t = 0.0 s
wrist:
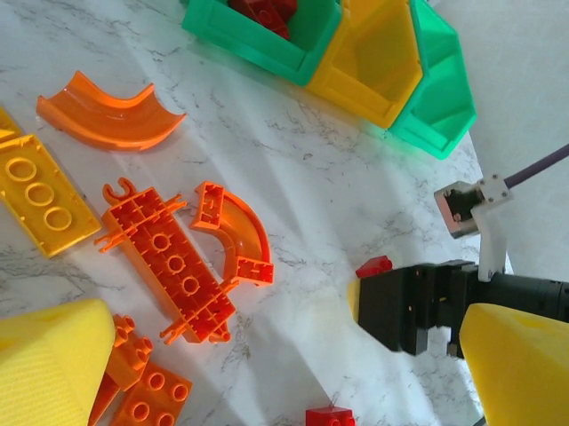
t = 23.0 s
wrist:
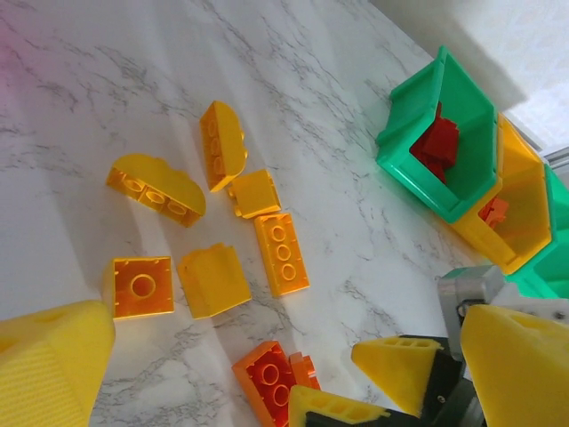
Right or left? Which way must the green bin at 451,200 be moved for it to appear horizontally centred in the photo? Left.
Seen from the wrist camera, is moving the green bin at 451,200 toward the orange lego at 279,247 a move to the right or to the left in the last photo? Left.
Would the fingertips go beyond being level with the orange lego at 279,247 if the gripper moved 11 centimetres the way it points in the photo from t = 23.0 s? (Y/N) N.
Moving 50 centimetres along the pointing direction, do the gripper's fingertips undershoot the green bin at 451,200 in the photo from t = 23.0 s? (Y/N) N.
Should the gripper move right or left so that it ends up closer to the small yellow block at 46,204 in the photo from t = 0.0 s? Left.
